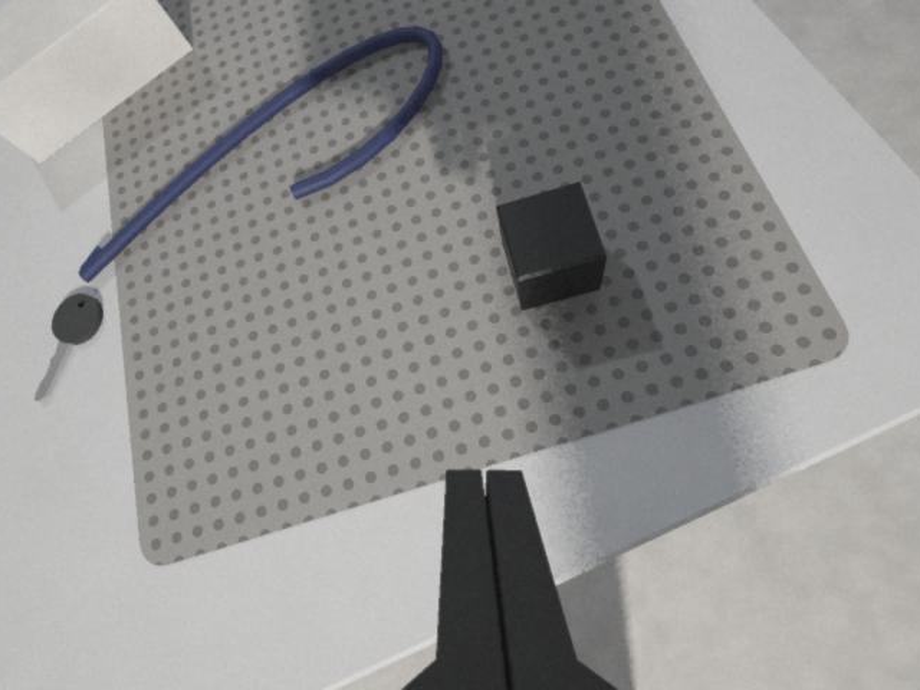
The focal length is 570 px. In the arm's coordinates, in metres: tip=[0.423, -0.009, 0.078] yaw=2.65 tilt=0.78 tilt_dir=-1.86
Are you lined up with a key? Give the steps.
Key: pixel (69, 334)
Going straight down, the gripper lands at: (511, 506)
Gap right in the picture ~ -0.191 m
Gap up in the picture ~ 0.073 m
Picture right, in the arm's axes = (cos(yaw), sin(yaw)) = (cos(2.65), sin(2.65)) = (-0.882, 0.472)
Picture up, in the arm's axes = (-sin(yaw), cos(yaw)) = (-0.472, -0.882)
Move = gap right * picture right + gap up * picture up = -0.191 * (-0.882, 0.472) + 0.073 * (-0.472, -0.882) = (0.134, -0.155) m
New position = tip + move = (0.423, -0.009) + (0.134, -0.155) = (0.557, -0.164) m
Length of the move = sqrt(0.134**2 + (-0.155)**2) = 0.205 m
Lined up (within 0.02 m)? 0.205 >= 0.02, so no
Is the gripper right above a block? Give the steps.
Block: pixel (551, 246)
Going straight down, the gripper lands at: (511, 506)
Gap right in the picture ~ 0.018 m
Gap up in the picture ~ 0.083 m
Picture right, in the arm's axes = (cos(yaw), sin(yaw)) = (cos(2.65), sin(2.65)) = (-0.882, 0.472)
Picture up, in the arm's axes = (-sin(yaw), cos(yaw)) = (-0.472, -0.882)
Move = gap right * picture right + gap up * picture up = 0.018 * (-0.882, 0.472) + 0.083 * (-0.472, -0.882) = (-0.055, -0.065) m
New position = tip + move = (0.423, -0.009) + (-0.055, -0.065) = (0.368, -0.074) m
Length of the move = sqrt((-0.055)**2 + (-0.065)**2) = 0.085 m
Lined up (within 0.02 m)? 0.085 >= 0.02, so no
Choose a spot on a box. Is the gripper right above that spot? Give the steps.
Box: pixel (59, 65)
Going straight down, the gripper lands at: (511, 506)
Gap right in the picture ~ -0.197 m
Gap up in the picture ~ 0.195 m
Picture right, in the arm's axes = (cos(yaw), sin(yaw)) = (cos(2.65), sin(2.65)) = (-0.882, 0.472)
Picture up, in the arm's axes = (-sin(yaw), cos(yaw)) = (-0.472, -0.882)
Move = gap right * picture right + gap up * picture up = -0.197 * (-0.882, 0.472) + 0.195 * (-0.472, -0.882) = (0.082, -0.265) m
New position = tip + move = (0.423, -0.009) + (0.082, -0.265) = (0.505, -0.274) m
Length of the move = sqrt(0.082**2 + (-0.265)**2) = 0.277 m
Lined up (within 0.02 m)? 0.277 >= 0.02, so no
